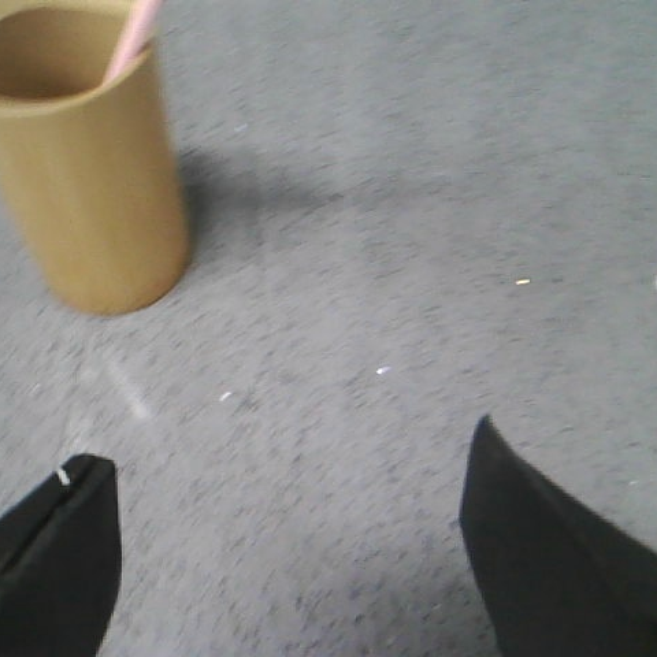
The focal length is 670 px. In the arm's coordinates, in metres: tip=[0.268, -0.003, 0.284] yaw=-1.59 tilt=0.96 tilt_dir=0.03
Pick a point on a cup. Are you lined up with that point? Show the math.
Cup: at (75, 147)
Going straight down, the gripper lands at: (321, 654)
Offset right in the image ≈ -0.080 m
Offset up in the image ≈ 0.155 m
Image right, in the arm's axes = (cos(yaw), sin(yaw)) = (cos(-1.59), sin(-1.59)) = (-0.019, -1.000)
Image up, in the arm's axes = (-sin(yaw), cos(yaw)) = (1.000, -0.019)
Move = offset right × image right + offset up × image up = -0.080 × (-0.019, -1.000) + 0.155 × (1.000, -0.019) = (0.157, 0.077) m
New position = tip + move = (0.268, -0.003) + (0.157, 0.077) = (0.425, 0.074) m
Distance to move = √(0.157² + 0.077²) = 0.175 m
Lined up (within 0.02 m)? 0.175 ≥ 0.02, so no
